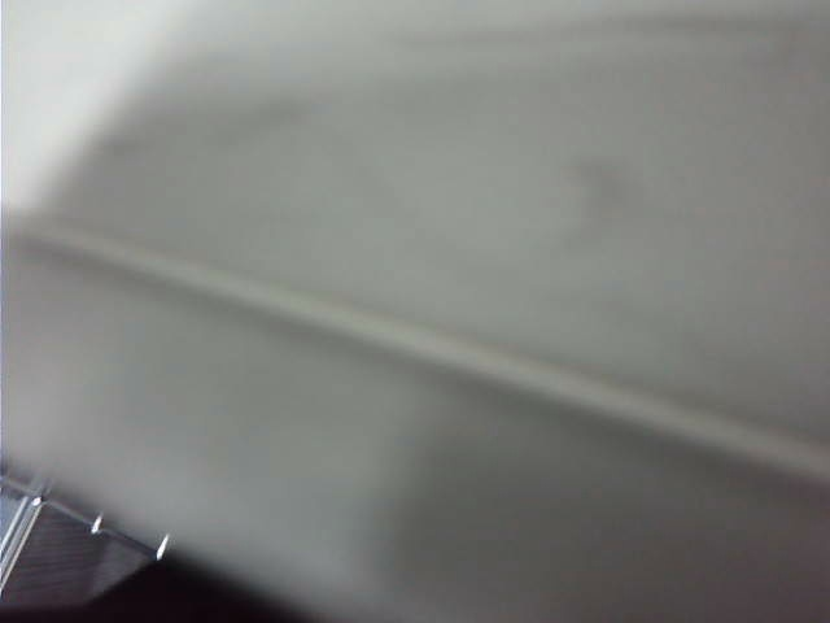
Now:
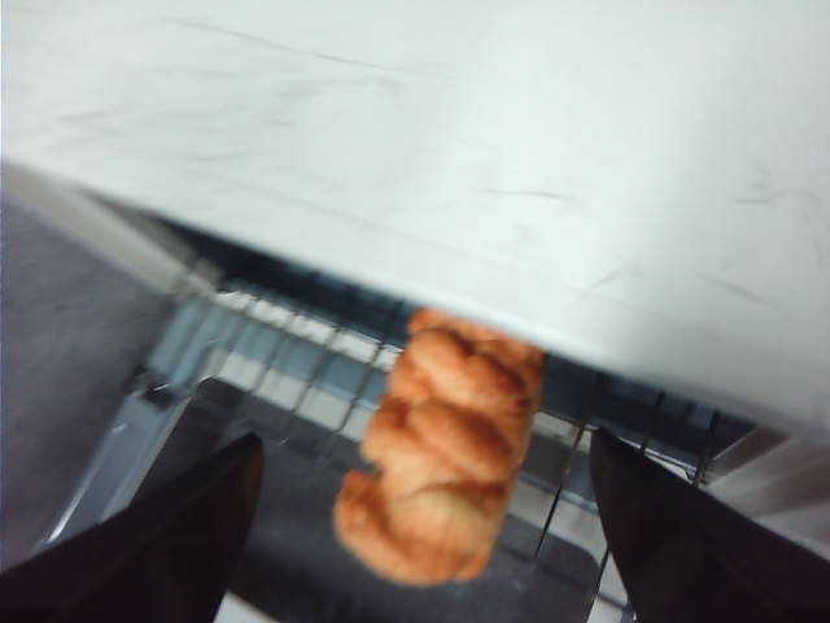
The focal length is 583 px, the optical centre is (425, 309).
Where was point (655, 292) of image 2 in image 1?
out of view
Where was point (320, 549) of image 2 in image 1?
out of view
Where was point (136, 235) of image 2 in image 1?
out of view
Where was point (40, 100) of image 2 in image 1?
out of view
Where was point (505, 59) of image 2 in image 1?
out of view
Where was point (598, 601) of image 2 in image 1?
out of view
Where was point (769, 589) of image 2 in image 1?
on the gripper
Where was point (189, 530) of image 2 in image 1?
on the gripper
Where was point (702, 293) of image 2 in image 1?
out of view
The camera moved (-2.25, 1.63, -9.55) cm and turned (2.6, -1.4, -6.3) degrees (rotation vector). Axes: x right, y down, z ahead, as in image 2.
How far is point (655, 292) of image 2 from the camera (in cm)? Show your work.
Match in image 1: out of view, so can't triangulate
Depth ≈ 11.0 cm
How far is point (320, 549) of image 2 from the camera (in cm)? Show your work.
Match in image 1: out of view, so can't triangulate
Depth ≈ 30.3 cm
